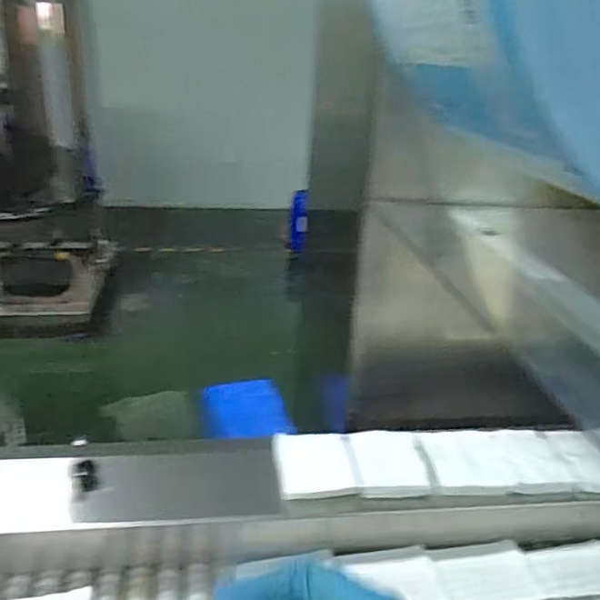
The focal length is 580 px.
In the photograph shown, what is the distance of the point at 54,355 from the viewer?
8.679 ft

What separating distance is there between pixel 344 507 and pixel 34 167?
242.9cm

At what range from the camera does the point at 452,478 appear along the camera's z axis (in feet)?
1.914

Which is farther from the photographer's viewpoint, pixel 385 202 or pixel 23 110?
pixel 23 110

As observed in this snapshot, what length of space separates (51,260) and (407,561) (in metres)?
2.580

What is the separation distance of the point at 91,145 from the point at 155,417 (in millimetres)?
1386

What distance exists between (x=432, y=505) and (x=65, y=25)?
2.462 meters

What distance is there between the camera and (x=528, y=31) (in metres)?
0.240

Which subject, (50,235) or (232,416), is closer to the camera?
(232,416)

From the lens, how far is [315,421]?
1145 millimetres

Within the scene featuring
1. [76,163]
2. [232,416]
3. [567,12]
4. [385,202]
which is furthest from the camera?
[76,163]

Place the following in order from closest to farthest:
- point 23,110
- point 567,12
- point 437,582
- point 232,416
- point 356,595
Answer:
point 567,12 < point 356,595 < point 437,582 < point 232,416 < point 23,110

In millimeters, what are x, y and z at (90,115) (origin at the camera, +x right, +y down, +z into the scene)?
(-950, -834, 2636)

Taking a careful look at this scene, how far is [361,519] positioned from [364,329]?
242 millimetres

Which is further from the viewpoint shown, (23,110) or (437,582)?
(23,110)

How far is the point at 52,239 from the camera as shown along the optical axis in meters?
2.730

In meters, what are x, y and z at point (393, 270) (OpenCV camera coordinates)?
(0.112, -0.036, 0.701)

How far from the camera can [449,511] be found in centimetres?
57.6

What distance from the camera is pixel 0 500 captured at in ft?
2.693

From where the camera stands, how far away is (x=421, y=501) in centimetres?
57.5

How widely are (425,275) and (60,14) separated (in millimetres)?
2249

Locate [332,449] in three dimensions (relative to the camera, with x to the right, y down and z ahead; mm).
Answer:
(33, 155, 602)

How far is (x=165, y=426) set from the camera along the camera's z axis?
2.070 metres
